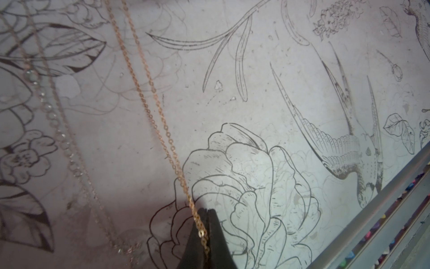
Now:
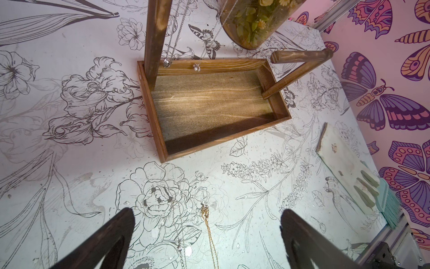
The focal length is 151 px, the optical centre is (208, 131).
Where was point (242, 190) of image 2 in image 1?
out of view
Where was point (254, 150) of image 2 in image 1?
out of view
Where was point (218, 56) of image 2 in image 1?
out of view
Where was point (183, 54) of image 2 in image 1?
out of view
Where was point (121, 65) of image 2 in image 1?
out of view
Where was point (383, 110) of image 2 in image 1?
out of view
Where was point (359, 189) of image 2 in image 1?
out of view
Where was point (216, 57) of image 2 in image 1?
out of view
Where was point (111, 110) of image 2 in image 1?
out of view
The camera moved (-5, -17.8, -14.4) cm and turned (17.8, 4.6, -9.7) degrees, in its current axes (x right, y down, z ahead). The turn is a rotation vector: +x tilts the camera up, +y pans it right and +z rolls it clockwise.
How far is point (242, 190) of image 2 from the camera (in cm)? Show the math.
In image 1: out of view, so can't triangulate
Estimated depth ≈ 29.0 cm
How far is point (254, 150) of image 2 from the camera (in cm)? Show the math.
In image 1: out of view, so can't triangulate
Estimated depth ≈ 32.9 cm
